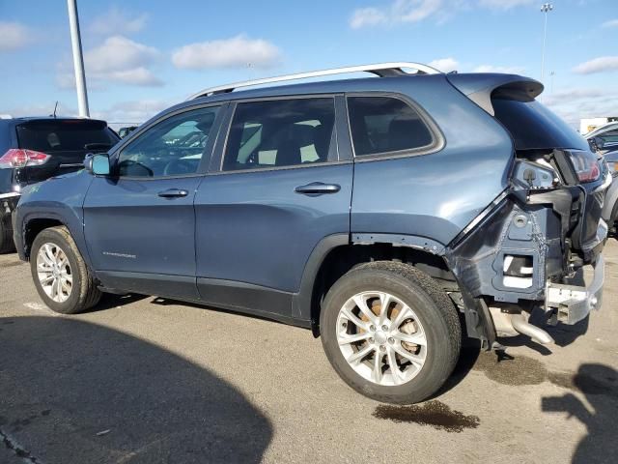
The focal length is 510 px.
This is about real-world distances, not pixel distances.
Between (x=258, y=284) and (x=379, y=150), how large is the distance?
1197 mm

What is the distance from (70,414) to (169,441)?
706mm

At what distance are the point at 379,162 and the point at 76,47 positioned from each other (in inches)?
489

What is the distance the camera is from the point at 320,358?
12.1ft

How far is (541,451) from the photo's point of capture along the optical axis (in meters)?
2.54

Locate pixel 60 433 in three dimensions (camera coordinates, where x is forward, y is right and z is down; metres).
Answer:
(2.74, -1.33, 1.08)

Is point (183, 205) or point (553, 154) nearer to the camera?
point (553, 154)

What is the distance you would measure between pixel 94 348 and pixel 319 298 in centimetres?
185

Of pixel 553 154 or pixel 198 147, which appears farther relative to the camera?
pixel 198 147

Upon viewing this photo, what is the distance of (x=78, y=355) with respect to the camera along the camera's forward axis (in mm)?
3760

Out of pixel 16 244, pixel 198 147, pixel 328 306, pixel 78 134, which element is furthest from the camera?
pixel 78 134

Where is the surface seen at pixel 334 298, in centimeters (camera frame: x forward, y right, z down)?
(310, 15, 40)

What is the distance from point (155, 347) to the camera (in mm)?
3871

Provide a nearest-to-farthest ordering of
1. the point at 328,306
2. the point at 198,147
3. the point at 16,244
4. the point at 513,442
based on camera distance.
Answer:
the point at 513,442 → the point at 328,306 → the point at 198,147 → the point at 16,244

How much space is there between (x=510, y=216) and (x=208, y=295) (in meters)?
2.14

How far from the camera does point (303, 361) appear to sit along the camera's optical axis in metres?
3.63

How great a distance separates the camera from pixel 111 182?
4141 millimetres

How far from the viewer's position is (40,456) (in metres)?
2.54

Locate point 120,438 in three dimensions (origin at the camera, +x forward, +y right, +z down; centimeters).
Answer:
(269, -99, 109)

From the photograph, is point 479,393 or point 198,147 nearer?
point 479,393

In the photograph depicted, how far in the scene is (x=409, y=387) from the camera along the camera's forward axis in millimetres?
2928

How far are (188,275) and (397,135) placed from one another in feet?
5.96

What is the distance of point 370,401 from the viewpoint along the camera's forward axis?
307 centimetres
